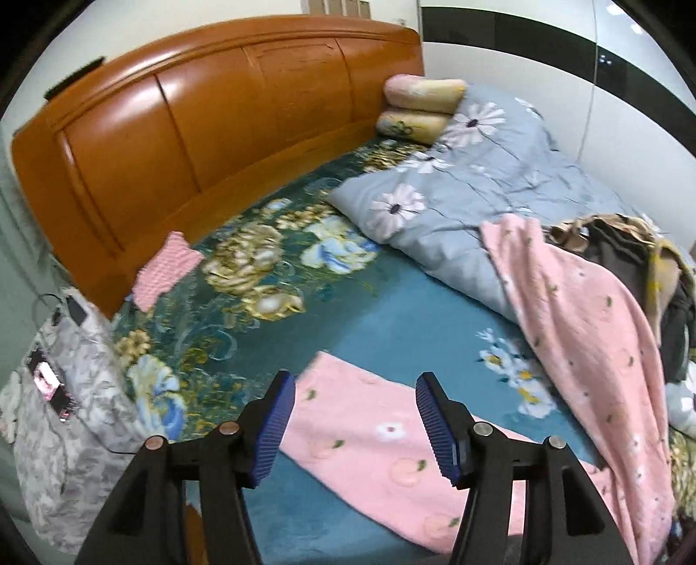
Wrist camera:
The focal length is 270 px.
range the teal floral blanket near x=279, y=278 to point x=485, y=266 (cm) = 40.4
the pink fleece garment near x=383, y=452 distance from viewpoint (cm) = 30.8
point x=393, y=521-to-point x=473, y=222 depth gap (cm) = 26.2
orange wooden headboard (x, y) = x=209, y=131
pixel of the grey daisy-print quilt = x=470, y=183
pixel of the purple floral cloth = purple floral cloth not found
